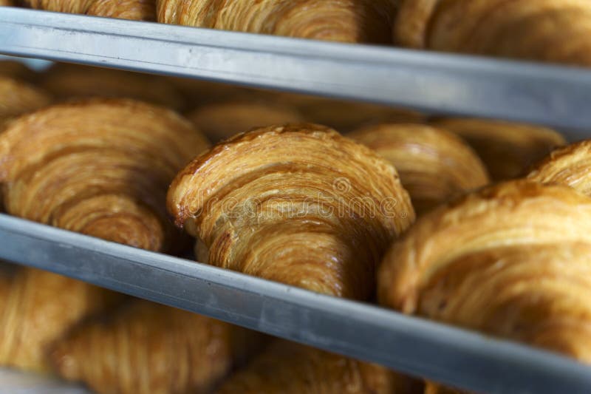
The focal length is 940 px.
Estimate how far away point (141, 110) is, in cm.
43.7
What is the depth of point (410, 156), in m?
0.448
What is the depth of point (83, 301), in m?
0.472
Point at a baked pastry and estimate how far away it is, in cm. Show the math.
Location: (294, 208)
Endpoints: (170, 188), (407, 225)
Size in pixels = √((407 - 170)² + (225 - 188)²) = 240 px
Real size ≈ 9.5 cm
Depth = focal length × real size / size in pixels = 940 × 9.5 / 240 = 37.2 cm
